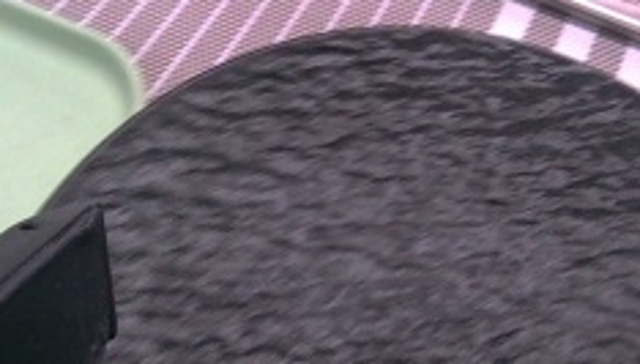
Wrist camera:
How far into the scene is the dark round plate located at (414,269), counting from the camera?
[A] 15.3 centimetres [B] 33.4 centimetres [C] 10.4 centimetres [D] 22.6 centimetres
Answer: A
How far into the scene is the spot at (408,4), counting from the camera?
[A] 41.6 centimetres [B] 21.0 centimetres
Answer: B
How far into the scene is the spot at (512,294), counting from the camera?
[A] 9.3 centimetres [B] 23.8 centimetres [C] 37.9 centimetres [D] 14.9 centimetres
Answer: D
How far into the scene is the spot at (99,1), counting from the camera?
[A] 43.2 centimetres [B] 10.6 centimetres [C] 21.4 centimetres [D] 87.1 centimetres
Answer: C
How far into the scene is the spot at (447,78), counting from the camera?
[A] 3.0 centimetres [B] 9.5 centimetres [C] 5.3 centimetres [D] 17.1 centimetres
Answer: D
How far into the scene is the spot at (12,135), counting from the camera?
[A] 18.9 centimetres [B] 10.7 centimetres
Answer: A
